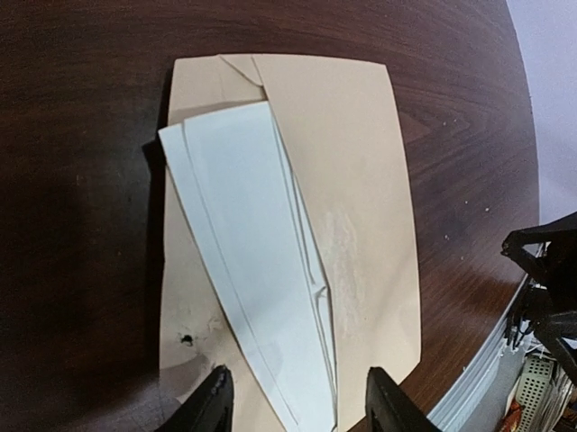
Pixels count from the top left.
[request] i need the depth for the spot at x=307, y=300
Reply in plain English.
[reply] 5.5 in from the camera.
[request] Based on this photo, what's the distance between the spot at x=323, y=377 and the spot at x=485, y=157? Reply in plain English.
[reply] Best guess: 10.5 in.
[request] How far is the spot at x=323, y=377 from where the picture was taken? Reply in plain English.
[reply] The spot at x=323, y=377 sits about 5.9 in away.
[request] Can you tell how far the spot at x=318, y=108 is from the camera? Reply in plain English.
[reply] The spot at x=318, y=108 sits about 5.3 in away.
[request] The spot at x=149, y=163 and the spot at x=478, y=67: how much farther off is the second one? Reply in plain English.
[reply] Looks like 6.5 in.
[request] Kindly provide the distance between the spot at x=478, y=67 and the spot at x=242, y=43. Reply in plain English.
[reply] Somewhere around 11.2 in.
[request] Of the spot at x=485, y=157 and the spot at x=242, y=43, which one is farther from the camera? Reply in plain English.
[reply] The spot at x=485, y=157 is the more distant one.
